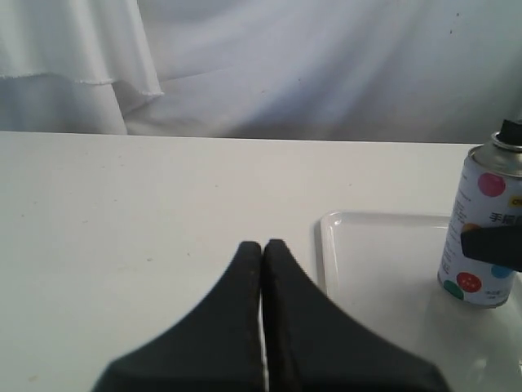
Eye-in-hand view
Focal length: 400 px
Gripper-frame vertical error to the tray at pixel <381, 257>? Down by 0.165 m
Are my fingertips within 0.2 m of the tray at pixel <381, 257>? No
